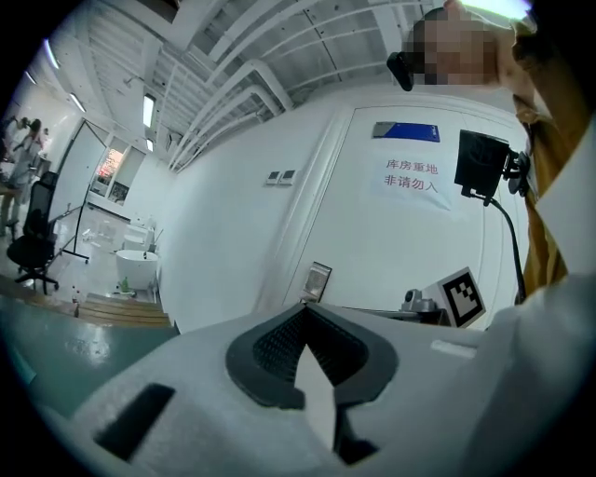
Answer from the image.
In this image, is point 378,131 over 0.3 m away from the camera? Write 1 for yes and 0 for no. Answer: 1
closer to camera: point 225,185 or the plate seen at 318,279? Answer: plate seen at 318,279
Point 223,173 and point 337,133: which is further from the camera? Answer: point 223,173
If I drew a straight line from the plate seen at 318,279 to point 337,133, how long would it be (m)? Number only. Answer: 0.687
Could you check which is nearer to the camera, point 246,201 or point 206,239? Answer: point 246,201
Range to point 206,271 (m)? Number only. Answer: 0.842
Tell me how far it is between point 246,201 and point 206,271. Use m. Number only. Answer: 0.551
